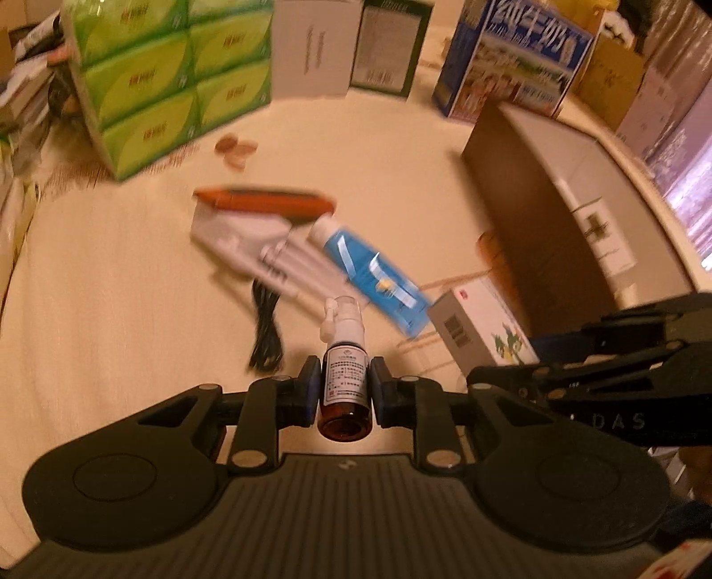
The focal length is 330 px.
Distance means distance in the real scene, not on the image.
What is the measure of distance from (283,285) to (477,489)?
248 millimetres

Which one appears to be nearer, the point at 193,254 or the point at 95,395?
the point at 95,395

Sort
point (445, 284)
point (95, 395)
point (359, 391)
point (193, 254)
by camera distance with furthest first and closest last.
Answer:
point (445, 284), point (193, 254), point (95, 395), point (359, 391)

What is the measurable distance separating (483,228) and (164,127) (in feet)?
1.387

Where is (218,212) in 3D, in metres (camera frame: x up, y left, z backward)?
(0.061, 0.111, -0.267)

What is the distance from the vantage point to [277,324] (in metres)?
0.276

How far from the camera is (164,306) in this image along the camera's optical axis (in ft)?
0.878

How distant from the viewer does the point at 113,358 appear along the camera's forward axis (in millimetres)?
232

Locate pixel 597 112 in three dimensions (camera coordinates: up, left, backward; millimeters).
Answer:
(663, -977, -885)

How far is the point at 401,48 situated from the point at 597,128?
842 millimetres

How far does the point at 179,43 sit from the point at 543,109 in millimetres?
620

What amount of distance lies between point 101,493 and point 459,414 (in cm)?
9.5

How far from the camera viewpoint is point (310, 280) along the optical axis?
30.1cm

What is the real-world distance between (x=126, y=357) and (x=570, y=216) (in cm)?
41.3

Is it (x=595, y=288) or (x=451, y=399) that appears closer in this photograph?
(x=451, y=399)

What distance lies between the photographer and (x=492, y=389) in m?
0.090

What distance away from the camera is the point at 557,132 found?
410mm

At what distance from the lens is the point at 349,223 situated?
1.153 ft

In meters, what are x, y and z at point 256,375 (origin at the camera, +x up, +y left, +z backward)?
(-0.073, 0.072, -0.250)

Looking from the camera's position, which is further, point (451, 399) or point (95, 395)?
point (95, 395)

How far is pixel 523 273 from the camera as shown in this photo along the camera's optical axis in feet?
1.068

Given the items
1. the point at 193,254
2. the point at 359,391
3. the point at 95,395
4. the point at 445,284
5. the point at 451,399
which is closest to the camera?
the point at 451,399

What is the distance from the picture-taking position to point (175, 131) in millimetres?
360
